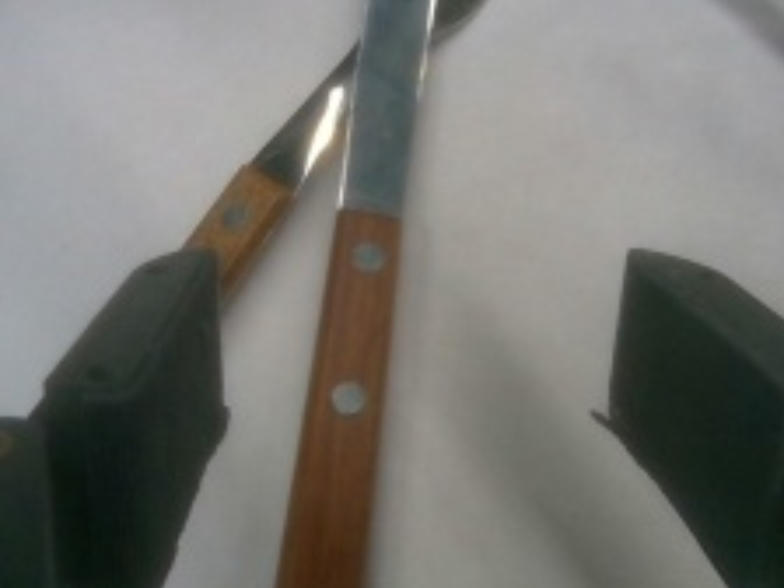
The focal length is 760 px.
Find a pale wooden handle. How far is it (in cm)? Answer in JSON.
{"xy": [327, 533], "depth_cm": 13.3}
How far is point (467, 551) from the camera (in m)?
0.139
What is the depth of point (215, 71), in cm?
18.0
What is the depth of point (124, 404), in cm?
6.8
